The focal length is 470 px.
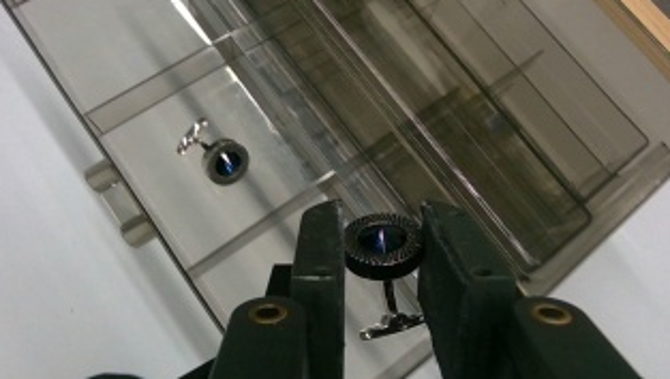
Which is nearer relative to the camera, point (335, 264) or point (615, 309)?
point (335, 264)

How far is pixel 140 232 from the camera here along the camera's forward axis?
166mm

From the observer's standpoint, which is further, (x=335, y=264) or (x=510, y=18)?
(x=510, y=18)

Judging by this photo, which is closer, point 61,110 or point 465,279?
point 465,279

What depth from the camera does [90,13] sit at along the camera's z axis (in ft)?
0.923

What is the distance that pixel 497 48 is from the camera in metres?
0.273

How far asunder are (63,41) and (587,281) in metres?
0.336

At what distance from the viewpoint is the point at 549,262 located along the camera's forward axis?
0.159m

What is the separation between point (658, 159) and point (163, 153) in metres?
0.245

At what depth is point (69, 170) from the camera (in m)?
0.248

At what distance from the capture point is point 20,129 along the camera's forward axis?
252 mm

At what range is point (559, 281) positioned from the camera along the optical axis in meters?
0.157

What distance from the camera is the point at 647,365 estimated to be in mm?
258

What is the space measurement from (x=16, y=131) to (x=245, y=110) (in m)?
0.121

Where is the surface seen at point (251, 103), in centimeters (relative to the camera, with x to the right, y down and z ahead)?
(-4.9, -5.0, 27.7)

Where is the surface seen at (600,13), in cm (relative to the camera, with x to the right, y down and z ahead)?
(19.9, -13.2, 34.9)

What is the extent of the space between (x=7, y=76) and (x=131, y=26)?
72 millimetres

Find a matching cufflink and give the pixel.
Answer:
[217,155]
